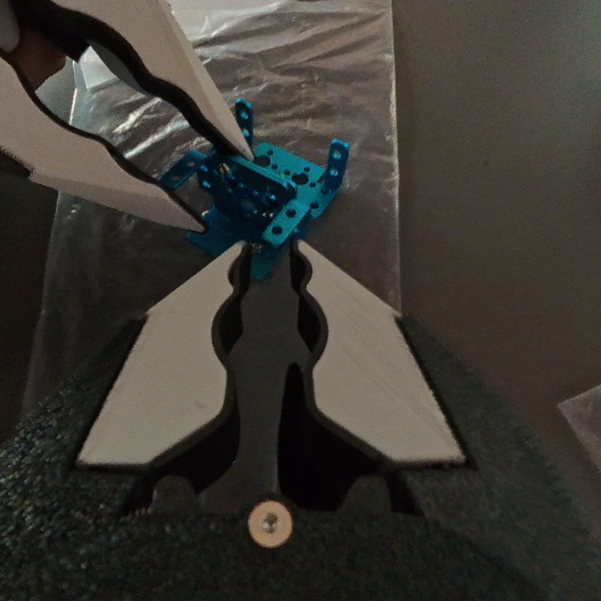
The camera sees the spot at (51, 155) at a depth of twelve centimetres.
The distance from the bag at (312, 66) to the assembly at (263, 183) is nine centimetres.
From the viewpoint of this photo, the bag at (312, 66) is nineteen centimetres away.
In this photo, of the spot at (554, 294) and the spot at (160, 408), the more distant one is the spot at (554, 294).
